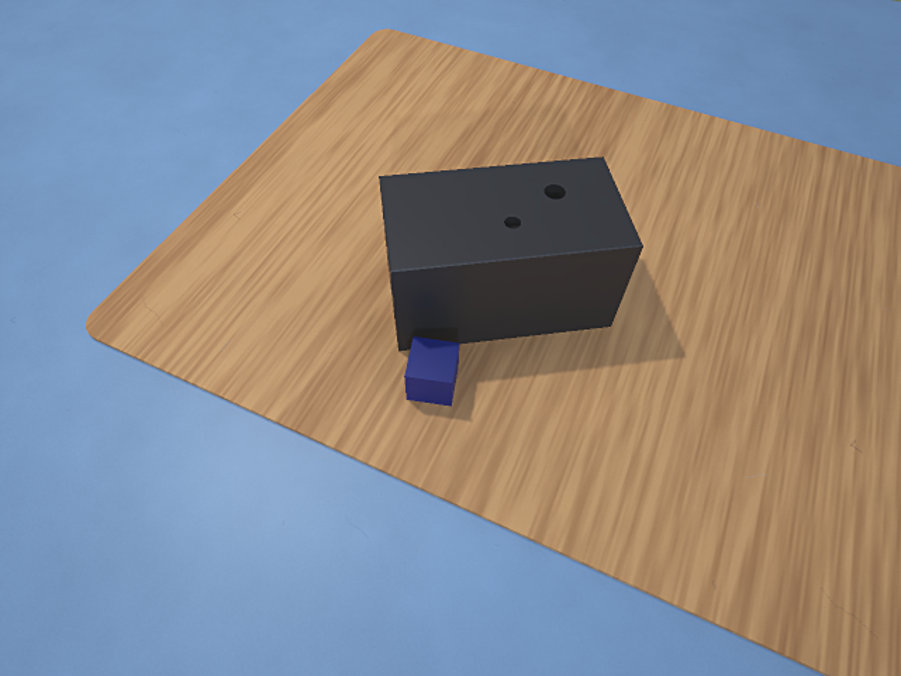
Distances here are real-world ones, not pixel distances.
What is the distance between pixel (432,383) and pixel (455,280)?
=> around 1.7 inches
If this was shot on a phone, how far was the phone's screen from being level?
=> around 34°
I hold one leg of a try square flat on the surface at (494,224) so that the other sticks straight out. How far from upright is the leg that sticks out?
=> around 0°
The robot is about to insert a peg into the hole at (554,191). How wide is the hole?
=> around 0.4 inches
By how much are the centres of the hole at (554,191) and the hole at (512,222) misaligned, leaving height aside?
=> around 1.0 inches
